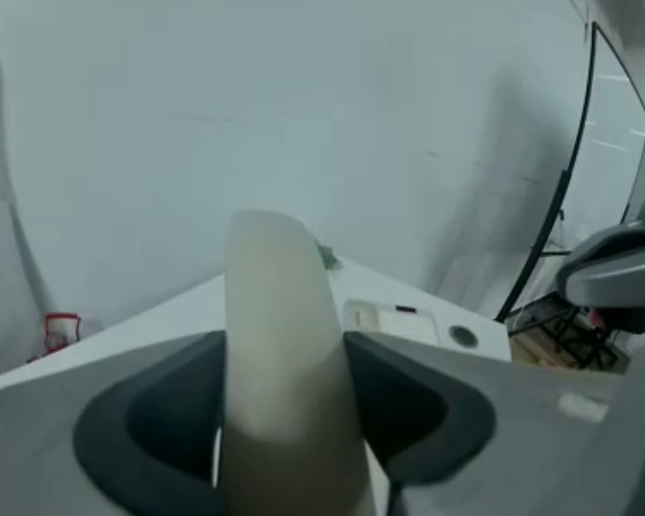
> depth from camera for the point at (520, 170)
106.7 cm or so.
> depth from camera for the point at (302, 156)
63.1 cm or so.
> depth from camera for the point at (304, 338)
10.1 cm or so.
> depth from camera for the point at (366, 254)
90.4 cm or so.
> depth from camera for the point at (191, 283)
69.6 cm or so.
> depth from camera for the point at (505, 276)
152.8 cm or so.
